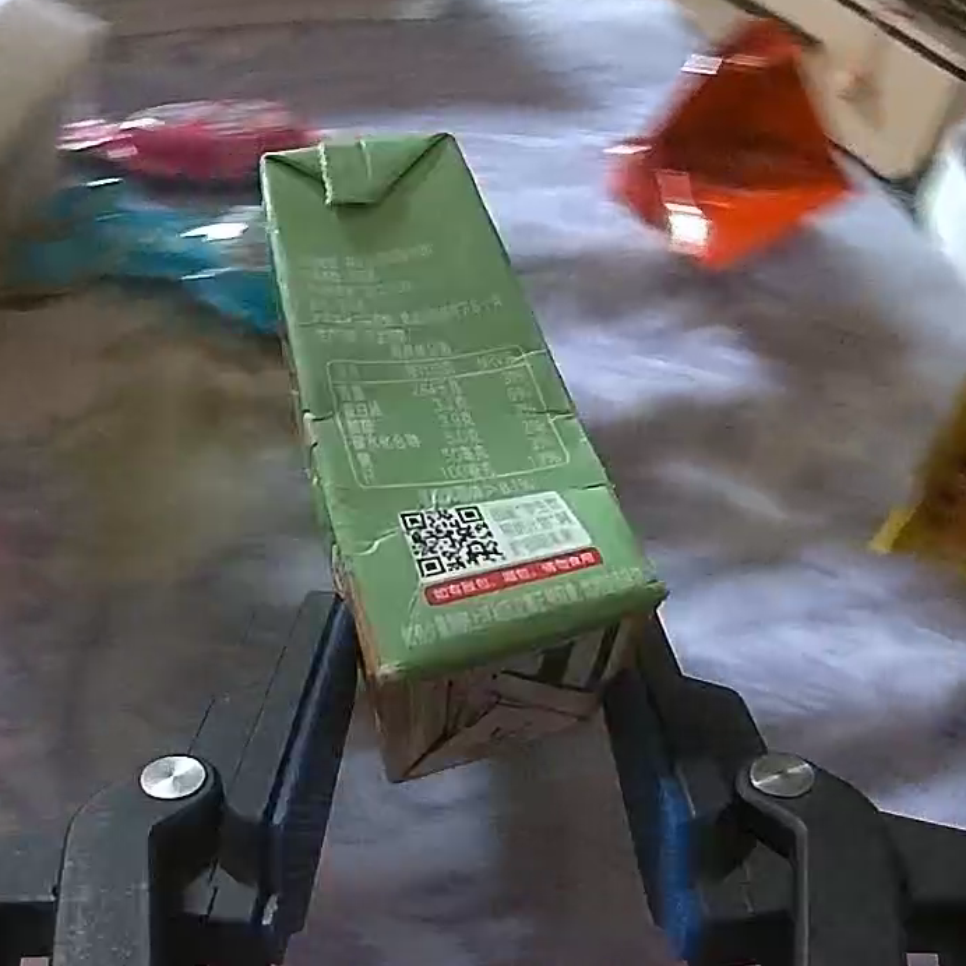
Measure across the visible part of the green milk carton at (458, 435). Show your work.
Actual size ≈ 3.1 cm
Endpoints: (311, 474), (572, 406)
Size in the image = sqrt((572 - 311)^2 + (474 - 406)^2) = 270 px
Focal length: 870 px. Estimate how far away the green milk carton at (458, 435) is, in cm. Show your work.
Depth = focal length * actual size / size in the image = 870 * 3.1 / 270 = 10.0 cm
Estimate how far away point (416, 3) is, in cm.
32.5
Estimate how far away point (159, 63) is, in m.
0.275
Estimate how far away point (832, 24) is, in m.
1.093
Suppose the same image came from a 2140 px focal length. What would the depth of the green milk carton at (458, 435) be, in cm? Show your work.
Depth = focal length * actual size / size in the image = 2140 * 3.1 / 270 = 24.6 cm
